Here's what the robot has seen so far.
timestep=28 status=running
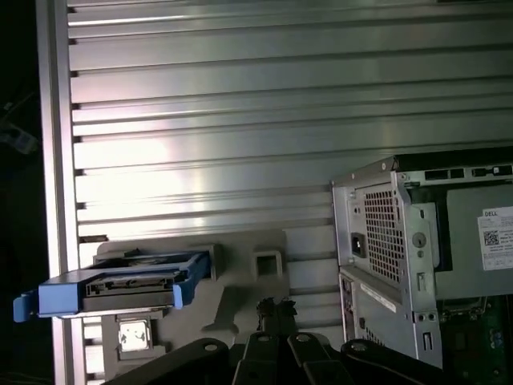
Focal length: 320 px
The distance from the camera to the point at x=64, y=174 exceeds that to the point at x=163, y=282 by 6.1 inches.
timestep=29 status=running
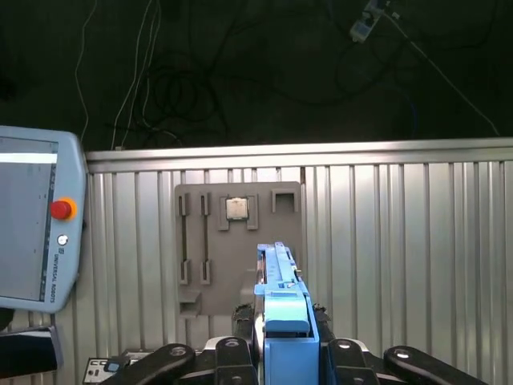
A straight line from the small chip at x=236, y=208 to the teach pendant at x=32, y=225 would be 13.2 inches long.
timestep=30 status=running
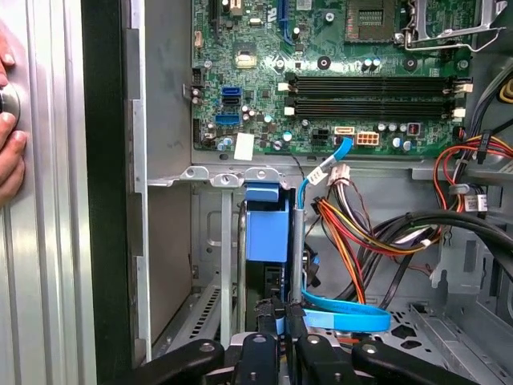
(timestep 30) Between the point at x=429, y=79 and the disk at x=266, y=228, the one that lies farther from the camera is the point at x=429, y=79.
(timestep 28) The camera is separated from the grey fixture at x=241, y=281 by 14.4 inches.
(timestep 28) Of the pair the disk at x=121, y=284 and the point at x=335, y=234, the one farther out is the point at x=335, y=234.
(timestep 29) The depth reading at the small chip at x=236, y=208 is 19.9 inches.
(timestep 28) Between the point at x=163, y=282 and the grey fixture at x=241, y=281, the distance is 6.3 inches.
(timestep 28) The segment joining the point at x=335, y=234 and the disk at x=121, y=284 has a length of 9.5 inches.
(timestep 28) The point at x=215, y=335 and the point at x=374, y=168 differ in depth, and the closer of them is the point at x=374, y=168.
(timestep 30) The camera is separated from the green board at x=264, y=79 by 11.5 inches.
